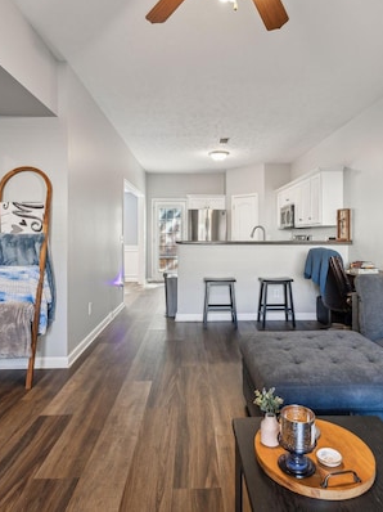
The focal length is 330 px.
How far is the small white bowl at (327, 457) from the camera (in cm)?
104.5
